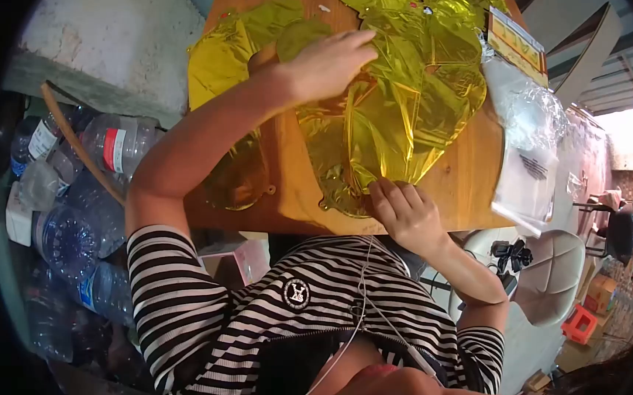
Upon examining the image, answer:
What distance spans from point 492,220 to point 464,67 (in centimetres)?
30.3

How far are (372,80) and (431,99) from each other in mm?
111

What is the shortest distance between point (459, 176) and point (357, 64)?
0.259m

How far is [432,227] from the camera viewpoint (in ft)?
0.882

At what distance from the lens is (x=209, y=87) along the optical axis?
0.347 meters

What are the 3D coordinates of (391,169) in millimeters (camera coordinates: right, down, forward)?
(114, -43, 333)

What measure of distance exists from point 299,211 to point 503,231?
75.8 centimetres

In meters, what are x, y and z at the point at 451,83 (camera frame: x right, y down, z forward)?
(0.243, -0.209, 0.322)

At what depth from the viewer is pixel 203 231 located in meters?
1.201

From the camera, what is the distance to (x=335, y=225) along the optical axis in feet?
1.167

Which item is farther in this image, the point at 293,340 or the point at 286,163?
the point at 286,163

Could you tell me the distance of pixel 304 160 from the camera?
0.352 m

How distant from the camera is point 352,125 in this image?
0.330 metres

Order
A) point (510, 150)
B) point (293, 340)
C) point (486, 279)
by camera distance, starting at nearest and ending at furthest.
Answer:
point (293, 340)
point (486, 279)
point (510, 150)

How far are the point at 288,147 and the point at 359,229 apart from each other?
174 millimetres

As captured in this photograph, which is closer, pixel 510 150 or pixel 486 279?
pixel 486 279

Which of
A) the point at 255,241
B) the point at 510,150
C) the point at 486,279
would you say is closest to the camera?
the point at 486,279

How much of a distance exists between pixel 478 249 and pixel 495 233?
0.086m

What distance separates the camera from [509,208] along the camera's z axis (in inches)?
12.82

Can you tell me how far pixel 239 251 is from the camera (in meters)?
0.840

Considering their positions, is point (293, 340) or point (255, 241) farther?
point (255, 241)

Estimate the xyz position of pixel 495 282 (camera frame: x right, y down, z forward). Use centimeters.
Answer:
(30.3, 15.1, 27.9)

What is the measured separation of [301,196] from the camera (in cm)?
35.9
